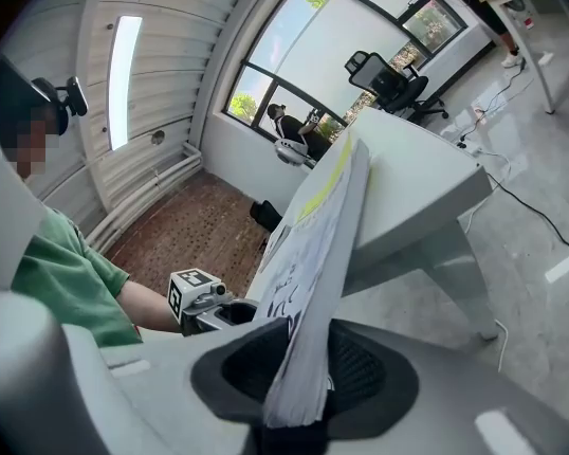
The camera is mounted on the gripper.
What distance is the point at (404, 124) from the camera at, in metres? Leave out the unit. 0.15
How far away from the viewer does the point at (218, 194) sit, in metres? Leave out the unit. 2.91
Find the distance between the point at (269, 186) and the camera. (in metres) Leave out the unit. 3.01
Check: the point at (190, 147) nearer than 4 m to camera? Yes.
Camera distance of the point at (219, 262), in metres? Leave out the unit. 2.21
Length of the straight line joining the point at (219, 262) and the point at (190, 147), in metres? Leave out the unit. 2.12
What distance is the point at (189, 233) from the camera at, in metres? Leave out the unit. 2.24
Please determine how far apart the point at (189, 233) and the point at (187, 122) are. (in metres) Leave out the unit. 1.87
